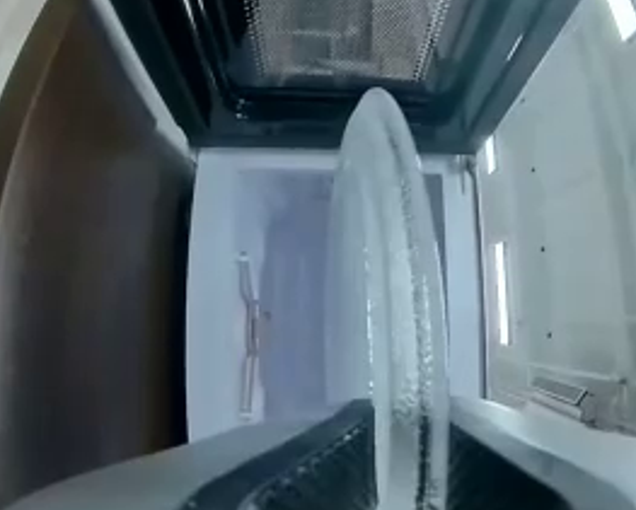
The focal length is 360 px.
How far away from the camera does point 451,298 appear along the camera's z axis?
273mm

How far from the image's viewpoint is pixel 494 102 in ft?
0.678

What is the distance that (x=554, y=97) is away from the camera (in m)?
3.598

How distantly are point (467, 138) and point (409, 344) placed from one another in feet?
0.682

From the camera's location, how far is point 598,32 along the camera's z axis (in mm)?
2752

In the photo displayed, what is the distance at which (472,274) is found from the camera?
0.273 metres

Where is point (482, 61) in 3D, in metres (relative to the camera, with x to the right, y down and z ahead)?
(0.093, -0.113, 0.181)

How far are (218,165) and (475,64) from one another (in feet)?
0.665

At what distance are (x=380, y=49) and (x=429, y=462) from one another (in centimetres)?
20.4

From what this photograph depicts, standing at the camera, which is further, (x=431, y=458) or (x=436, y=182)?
(x=436, y=182)

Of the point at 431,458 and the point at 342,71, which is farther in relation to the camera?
the point at 342,71

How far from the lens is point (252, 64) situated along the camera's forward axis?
20.9 centimetres

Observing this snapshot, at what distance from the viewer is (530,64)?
168 millimetres

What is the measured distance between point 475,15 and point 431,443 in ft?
0.640

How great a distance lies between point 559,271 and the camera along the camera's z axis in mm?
3496

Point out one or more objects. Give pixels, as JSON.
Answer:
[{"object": "plate", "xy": [395, 337]}]

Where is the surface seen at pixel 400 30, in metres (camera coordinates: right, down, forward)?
(0.042, -0.124, 0.176)
